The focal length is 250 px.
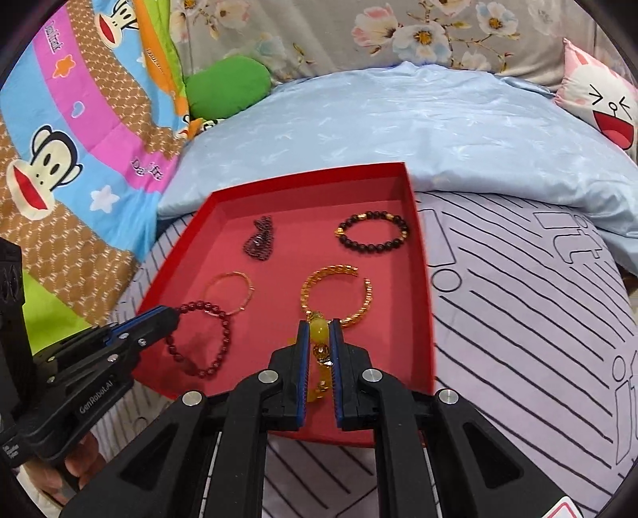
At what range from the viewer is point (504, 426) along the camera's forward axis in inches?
3.92

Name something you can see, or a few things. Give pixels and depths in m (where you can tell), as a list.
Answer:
- black-and-gold beaded bracelet (373, 231)
- lilac bedsheet (518, 319): 0.141 m
- gold chain cuff (339, 291)
- dark red beaded bracelet (207, 339)

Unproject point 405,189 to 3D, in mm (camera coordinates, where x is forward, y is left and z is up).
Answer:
(227, -85, 78)

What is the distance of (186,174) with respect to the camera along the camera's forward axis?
0.404m

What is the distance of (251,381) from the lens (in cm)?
7.6

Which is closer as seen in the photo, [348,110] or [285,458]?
[285,458]

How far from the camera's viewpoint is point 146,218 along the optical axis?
361mm

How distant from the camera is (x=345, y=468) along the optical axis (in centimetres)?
11.5

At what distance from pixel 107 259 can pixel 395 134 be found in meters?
0.520

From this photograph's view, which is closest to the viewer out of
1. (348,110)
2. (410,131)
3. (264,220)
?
(264,220)

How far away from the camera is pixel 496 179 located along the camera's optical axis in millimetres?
211

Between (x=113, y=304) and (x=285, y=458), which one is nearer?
(x=285, y=458)

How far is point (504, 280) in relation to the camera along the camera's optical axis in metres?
0.165

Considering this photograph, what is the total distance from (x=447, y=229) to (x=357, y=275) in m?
0.101

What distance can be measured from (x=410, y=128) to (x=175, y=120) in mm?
645

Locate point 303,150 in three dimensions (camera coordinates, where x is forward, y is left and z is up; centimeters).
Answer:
(33.3, 2.5, 17.2)

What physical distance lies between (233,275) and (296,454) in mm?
183

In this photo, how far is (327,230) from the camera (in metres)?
0.256
